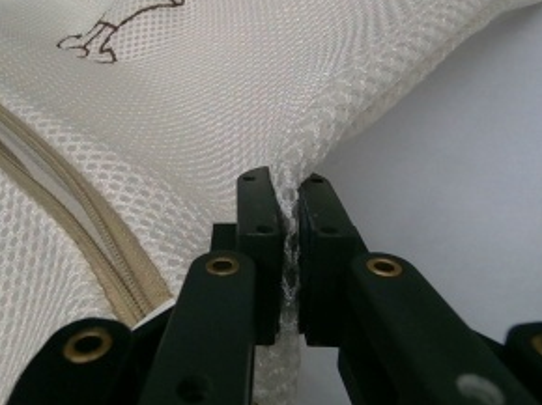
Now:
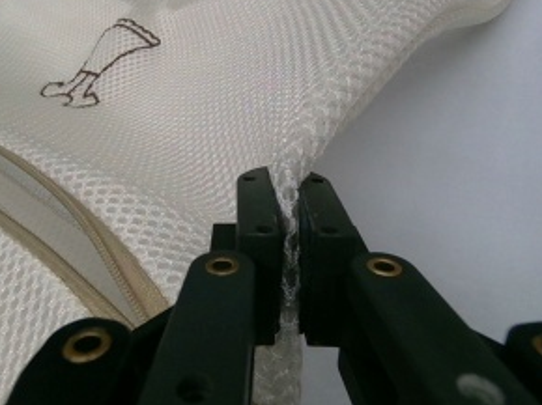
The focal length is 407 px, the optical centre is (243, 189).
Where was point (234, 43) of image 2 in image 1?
[306, 10]
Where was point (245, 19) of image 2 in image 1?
out of view
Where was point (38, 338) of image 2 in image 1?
hidden
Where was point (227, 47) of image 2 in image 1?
[297, 14]
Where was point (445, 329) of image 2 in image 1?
on the gripper
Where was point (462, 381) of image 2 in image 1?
on the gripper
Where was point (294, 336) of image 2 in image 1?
on the gripper
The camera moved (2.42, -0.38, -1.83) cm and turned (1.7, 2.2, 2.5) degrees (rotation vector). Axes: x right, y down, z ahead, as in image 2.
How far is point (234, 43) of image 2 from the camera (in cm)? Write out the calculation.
In image 1: (306, 10)
Lens distortion: small
Without the rotation = (306, 10) rotated by (-1.7, -2.2, -2.5) degrees = (282, 23)
Shift in x = 282 - 234 = 48 px
Pixels from centre = 282 - 243 = 39 px
Depth = (focal length * move right - pixels from centre * move ahead) / shift = (407 * 2.42 - 39 * (-1.83)) / 48 = (984.94 - (-71.37)) / 48 = 1056.31 / 48 = 22.0 cm
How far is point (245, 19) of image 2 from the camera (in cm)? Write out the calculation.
In image 1: out of view, so can't triangulate
Depth by eye ≈ 22.4 cm
